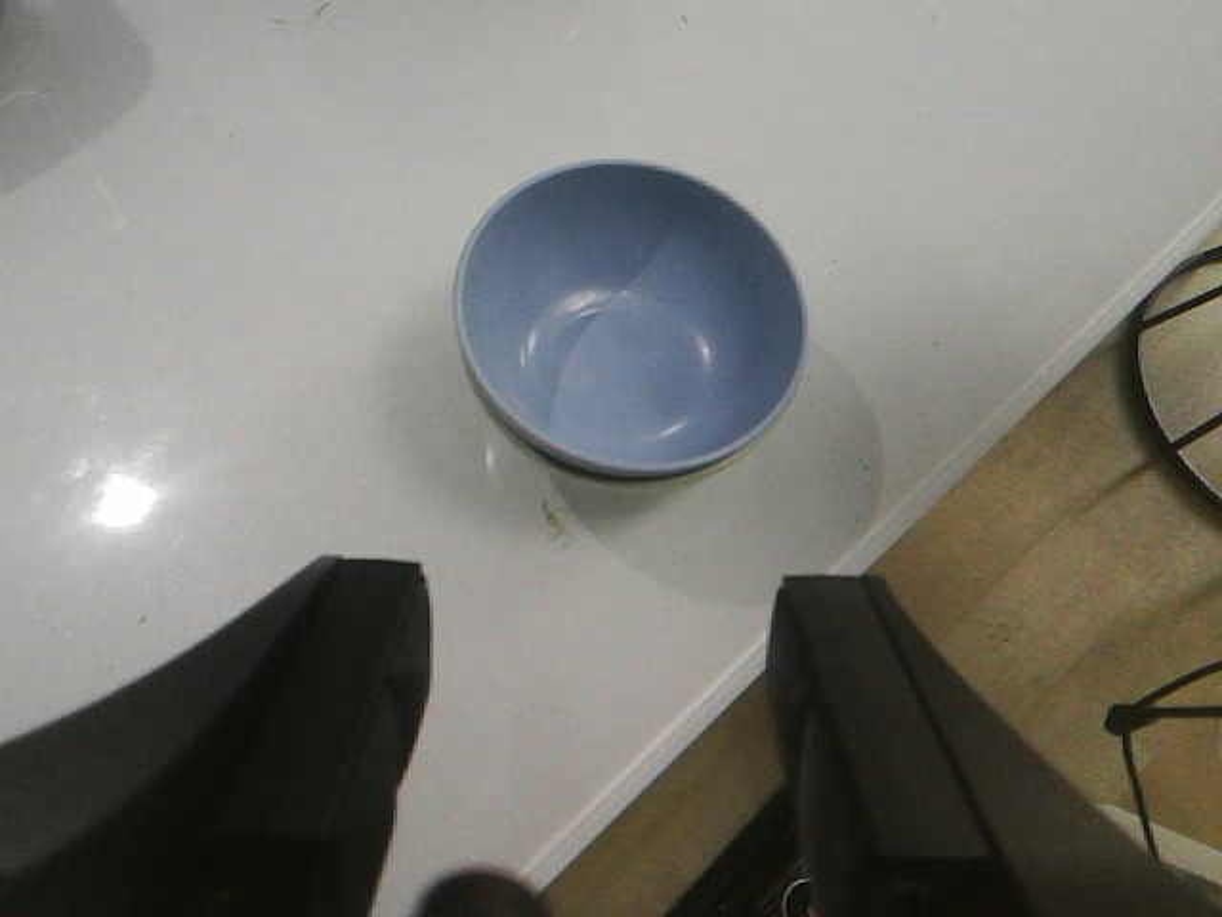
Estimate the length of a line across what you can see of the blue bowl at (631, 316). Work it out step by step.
Real size ≈ 13.2 cm
Edge pixels: (457, 319), (804, 319)
Size in pixels = 804 − 457 = 347 px
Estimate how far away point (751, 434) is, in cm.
33.3
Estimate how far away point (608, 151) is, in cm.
47.1
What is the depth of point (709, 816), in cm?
108.3
